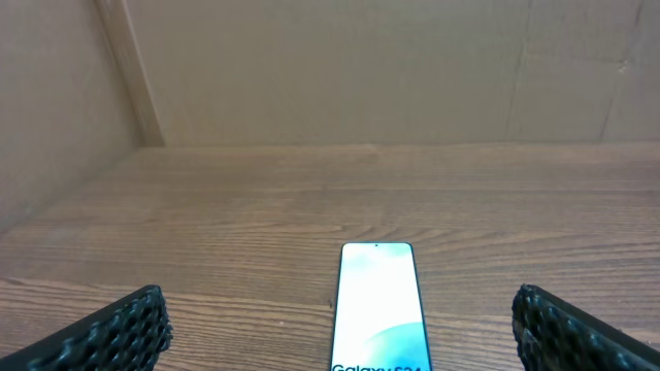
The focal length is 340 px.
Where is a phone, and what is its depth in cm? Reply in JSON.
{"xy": [382, 340], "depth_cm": 26.1}
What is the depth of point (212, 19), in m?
0.572
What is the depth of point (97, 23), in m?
0.610
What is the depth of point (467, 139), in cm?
59.0
